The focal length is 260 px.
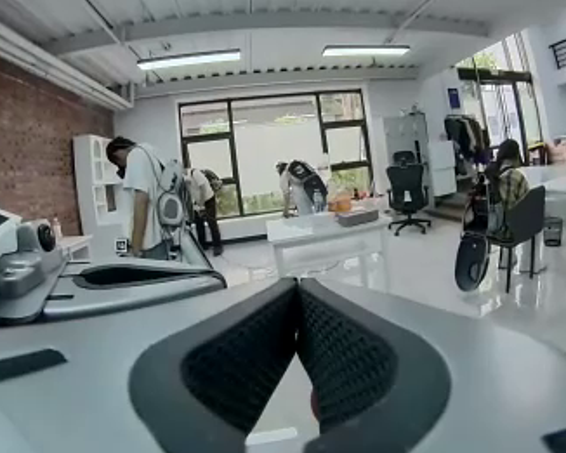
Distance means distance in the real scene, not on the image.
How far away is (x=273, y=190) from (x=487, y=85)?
4.80 metres

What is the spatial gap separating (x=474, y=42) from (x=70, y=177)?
620.7 cm

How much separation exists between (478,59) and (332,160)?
3.72 m

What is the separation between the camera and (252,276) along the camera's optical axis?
3177 mm

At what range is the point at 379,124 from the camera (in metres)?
4.29

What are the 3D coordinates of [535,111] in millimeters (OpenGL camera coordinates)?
(5304, 2028, -3709)

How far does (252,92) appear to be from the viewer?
4277 mm

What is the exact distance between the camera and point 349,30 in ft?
7.80

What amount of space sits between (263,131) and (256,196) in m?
1.21

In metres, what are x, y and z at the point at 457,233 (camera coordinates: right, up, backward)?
(2.410, -0.207, -3.288)

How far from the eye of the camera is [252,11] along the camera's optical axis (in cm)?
213.1

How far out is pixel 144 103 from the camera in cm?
399.6

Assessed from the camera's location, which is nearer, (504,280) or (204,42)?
(504,280)

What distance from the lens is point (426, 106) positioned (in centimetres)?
441.7

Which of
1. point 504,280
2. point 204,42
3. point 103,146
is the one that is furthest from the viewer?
point 103,146

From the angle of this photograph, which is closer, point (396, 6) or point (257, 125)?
point (396, 6)

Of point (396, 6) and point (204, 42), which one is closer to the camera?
point (396, 6)

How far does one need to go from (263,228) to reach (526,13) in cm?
533.5

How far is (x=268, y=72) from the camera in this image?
4.03 metres

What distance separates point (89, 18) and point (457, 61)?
533.1cm

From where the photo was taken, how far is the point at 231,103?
4293 millimetres

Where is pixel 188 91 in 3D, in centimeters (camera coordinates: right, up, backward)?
(-168.2, 224.3, -396.5)

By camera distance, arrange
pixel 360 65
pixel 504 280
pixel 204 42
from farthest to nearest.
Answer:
pixel 360 65
pixel 204 42
pixel 504 280
